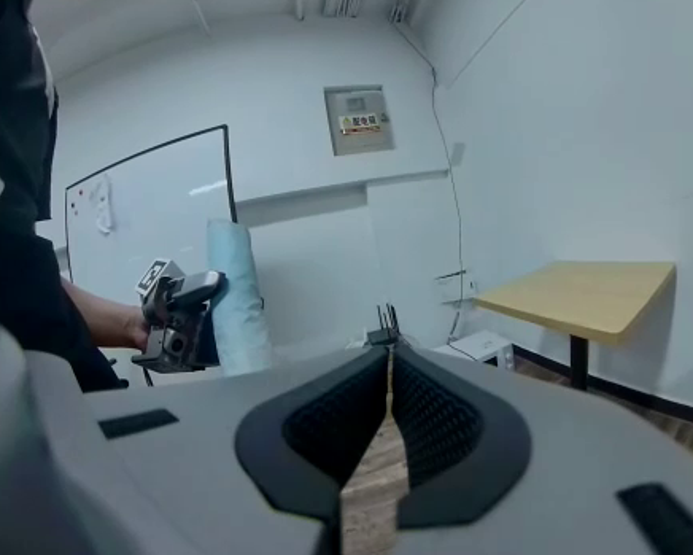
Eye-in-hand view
**Question:** What depth does the camera see the umbrella seen at (239,296) at, in m? Use a full sentence.
**Answer:** In camera coordinates, the umbrella seen at (239,296) has a depth of 0.294 m.

**Question:** Judging from the image, how far is pixel (579,248) from pixel (326,147), in m? Use a full sentence.
**Answer:** Taking depth into account, pixel (579,248) and pixel (326,147) are 1.643 m apart.

**Question:** How much distance separates the camera from pixel (326,147), in m? Use a full sentence.
**Answer:** Relative to the camera, pixel (326,147) sits at a depth of 1.504 m.

**Question:** i need the depth for pixel (579,248)
In m, please. Use a full sentence.
**Answer:** Seen from the camera, pixel (579,248) lies at a depth of 0.827 m.

**Question:** camera distance: pixel (191,347) less than pixel (236,170)? True or false?
**Answer:** true

**Question:** please estimate depth for pixel (587,283)
In m, please. Use a full sentence.
**Answer:** Pixel (587,283) appears at a camera distance of 0.609 m.

**Question:** What's the depth to pixel (568,212), in m? Use a full sentence.
**Answer:** Pixel (568,212) appears at a camera distance of 0.831 m.

